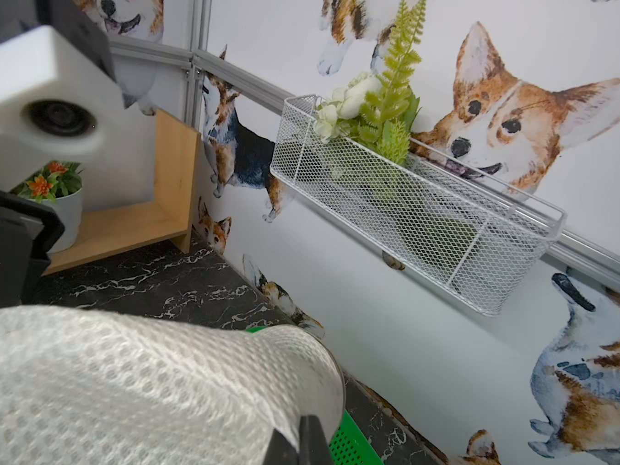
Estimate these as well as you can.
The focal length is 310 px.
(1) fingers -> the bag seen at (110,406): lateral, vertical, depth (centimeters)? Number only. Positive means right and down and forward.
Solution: [-6.0, -0.5, 0.4]
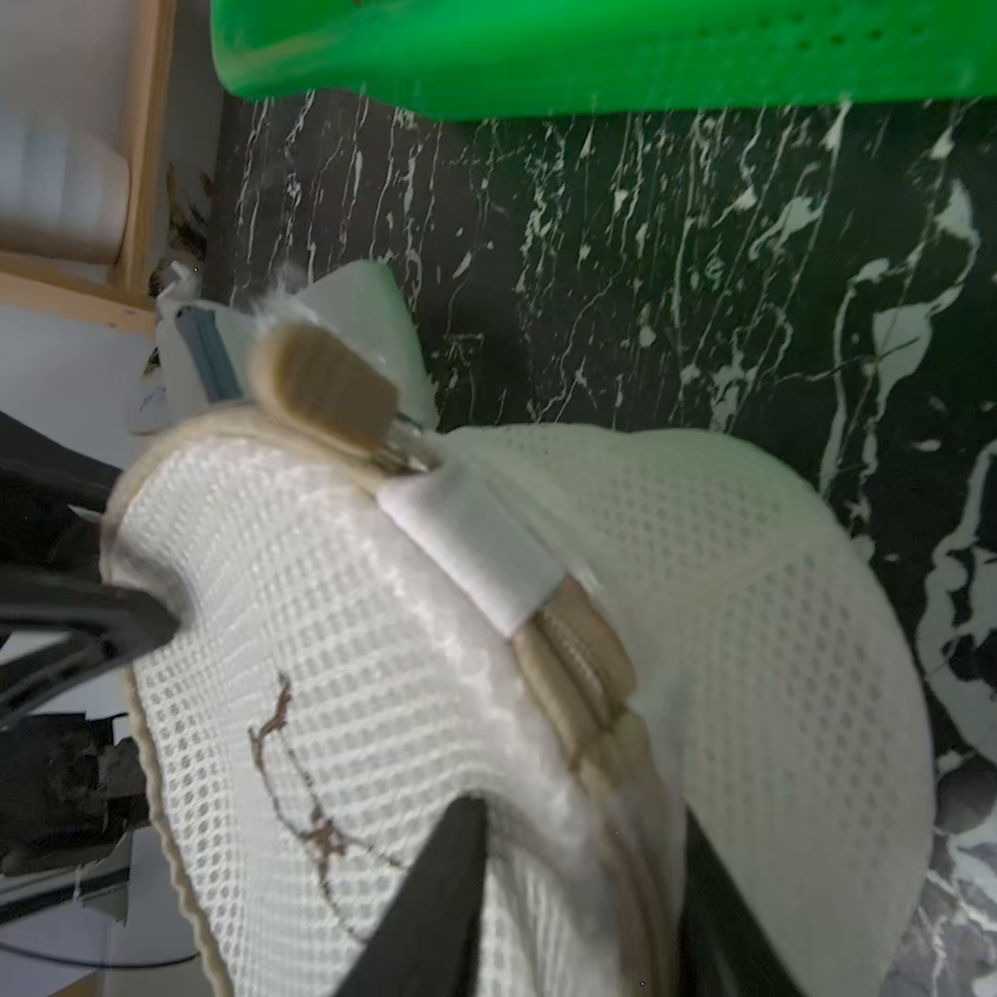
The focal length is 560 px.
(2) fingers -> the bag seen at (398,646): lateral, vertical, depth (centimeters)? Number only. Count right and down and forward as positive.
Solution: [-2.9, -2.8, 0.9]
